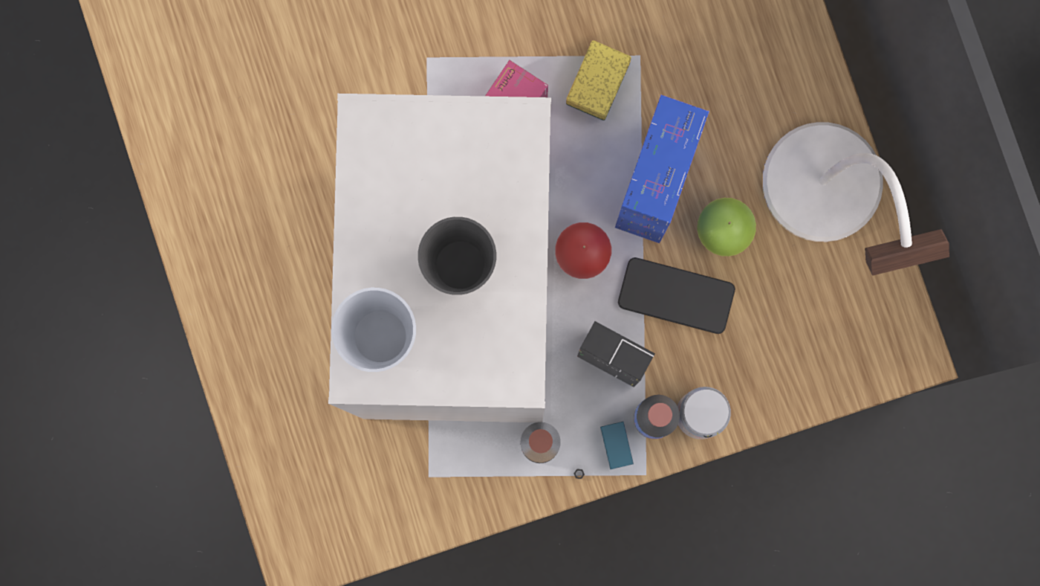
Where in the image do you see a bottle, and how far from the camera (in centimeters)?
[540, 442], 259.4 centimeters

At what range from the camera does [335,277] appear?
229.0 cm

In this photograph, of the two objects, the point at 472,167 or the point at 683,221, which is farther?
the point at 683,221

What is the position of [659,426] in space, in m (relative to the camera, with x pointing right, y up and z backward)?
(0.176, -0.169, -2.625)

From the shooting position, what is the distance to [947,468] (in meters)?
3.515

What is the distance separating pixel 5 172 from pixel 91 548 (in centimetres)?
66.2

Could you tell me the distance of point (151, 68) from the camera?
2.805 meters

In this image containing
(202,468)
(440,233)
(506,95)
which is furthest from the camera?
(202,468)

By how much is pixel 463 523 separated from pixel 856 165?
70.6cm

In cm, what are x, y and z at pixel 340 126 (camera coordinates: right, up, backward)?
(-19.9, 18.4, -230.6)

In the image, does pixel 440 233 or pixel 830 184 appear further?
pixel 830 184

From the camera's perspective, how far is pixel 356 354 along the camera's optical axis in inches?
88.55

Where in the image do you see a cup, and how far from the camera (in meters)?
(374, 329), 2.281 meters

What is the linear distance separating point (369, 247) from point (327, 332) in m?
0.496

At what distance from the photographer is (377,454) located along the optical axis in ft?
9.036

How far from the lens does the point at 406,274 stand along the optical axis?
2.290m

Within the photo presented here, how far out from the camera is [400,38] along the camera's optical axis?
2.807m

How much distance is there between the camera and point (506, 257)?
2292 mm

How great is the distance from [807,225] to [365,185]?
2.368 feet
